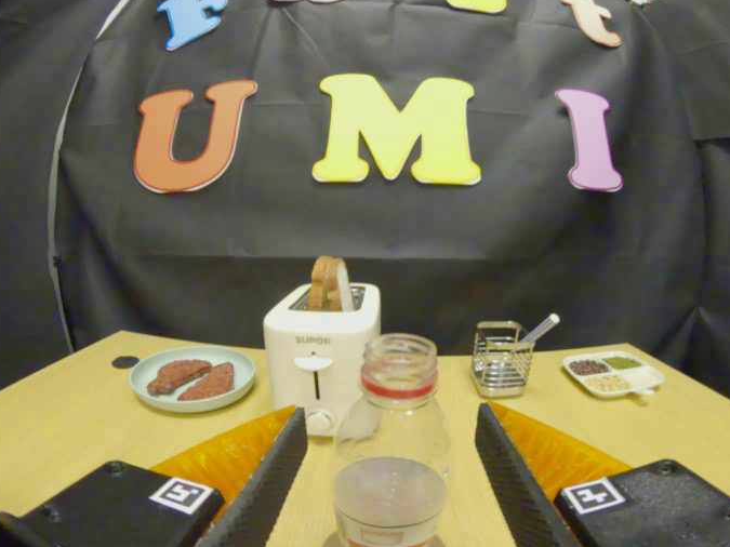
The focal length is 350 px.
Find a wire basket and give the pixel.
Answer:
(501, 359)

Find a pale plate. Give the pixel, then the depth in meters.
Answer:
(194,378), 0.509 meters

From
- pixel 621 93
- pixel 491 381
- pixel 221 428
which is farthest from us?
pixel 621 93

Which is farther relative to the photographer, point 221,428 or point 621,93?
point 621,93

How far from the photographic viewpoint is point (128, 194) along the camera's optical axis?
2.428 feet

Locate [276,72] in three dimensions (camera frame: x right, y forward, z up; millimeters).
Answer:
(-223, 702, 549)

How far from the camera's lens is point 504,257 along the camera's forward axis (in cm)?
69.3

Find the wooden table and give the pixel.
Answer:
(45, 437)

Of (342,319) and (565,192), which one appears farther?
(565,192)

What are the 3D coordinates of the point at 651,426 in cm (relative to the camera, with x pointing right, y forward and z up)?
(37.4, 30.8, -23.5)

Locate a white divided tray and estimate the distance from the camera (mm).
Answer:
(612, 372), 442 mm

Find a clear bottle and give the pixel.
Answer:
(389, 458)

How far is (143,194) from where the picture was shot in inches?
29.07

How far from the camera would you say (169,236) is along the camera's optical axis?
744 mm

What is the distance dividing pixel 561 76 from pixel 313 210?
72.7 cm

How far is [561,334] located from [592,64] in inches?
32.71

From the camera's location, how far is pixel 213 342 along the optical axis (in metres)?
0.77

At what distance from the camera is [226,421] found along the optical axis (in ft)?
1.33

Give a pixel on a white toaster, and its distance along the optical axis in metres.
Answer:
(321,357), 0.374 metres

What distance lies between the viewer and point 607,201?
2.195 ft

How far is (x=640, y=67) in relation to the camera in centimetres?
61.1

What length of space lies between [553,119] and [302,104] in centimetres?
57.2

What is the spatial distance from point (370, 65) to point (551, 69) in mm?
452
